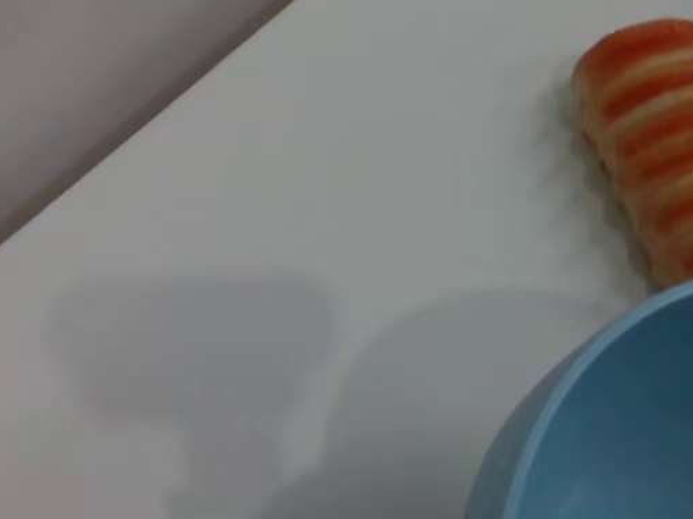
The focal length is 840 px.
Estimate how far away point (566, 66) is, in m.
0.353
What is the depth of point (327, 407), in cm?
29.4
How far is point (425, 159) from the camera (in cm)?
33.7
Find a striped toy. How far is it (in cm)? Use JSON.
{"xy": [656, 133], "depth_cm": 29.7}
